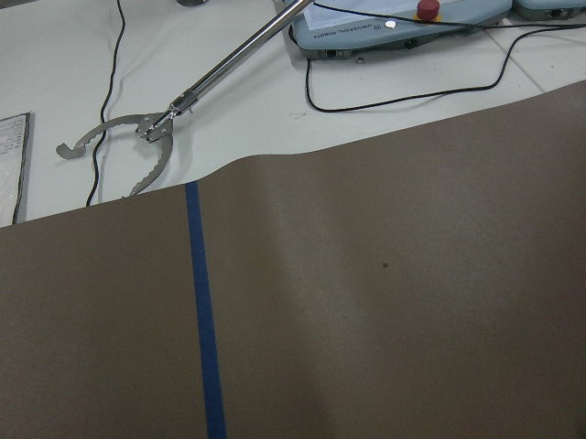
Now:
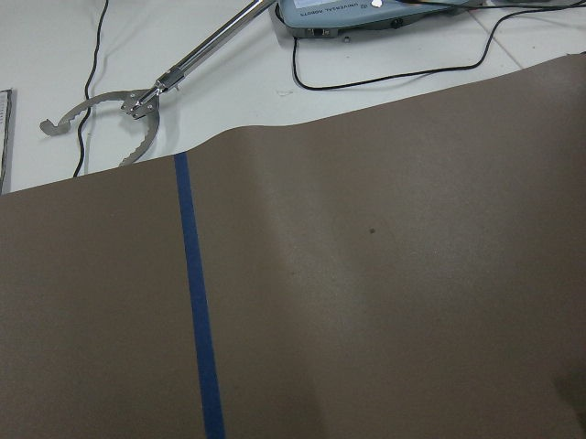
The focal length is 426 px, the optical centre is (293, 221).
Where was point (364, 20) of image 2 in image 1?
[378, 41]
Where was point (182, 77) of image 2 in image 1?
[196, 100]
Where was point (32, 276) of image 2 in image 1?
[42, 308]
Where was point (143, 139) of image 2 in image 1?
[156, 163]
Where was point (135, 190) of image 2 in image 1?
[145, 220]
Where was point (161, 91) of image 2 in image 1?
[175, 114]
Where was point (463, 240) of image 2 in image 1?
[480, 276]
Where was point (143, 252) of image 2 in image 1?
[152, 285]
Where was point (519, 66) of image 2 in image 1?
[537, 87]
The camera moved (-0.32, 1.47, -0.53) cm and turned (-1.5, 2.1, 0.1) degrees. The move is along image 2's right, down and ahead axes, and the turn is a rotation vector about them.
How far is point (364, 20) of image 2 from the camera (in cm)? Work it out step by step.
In image 1: (378, 41)
Lens distortion: small
Corrected for the turn = (378, 41) rotated by (1.5, -2.1, -0.1) degrees = (362, 29)
Shift in y = 29 - 20 = 9 px, too small to triangulate
Depth ~ 56.9 cm
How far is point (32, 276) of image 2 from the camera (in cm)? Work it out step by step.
In image 1: (42, 308)
Lens distortion: small
Corrected for the turn = (42, 308) rotated by (1.5, -2.1, -0.1) degrees = (22, 299)
Shift in y = 299 - 276 = 23 px
Pixels from centre = 299 - 221 = 78 px
Depth = (focal length * move down - pixels from centre * move ahead) / shift = (426 * 1.47 - 78 * (-0.53)) / 23 = (626.22 - (-41.34)) / 23 = 667.56 / 23 = 29.0 cm
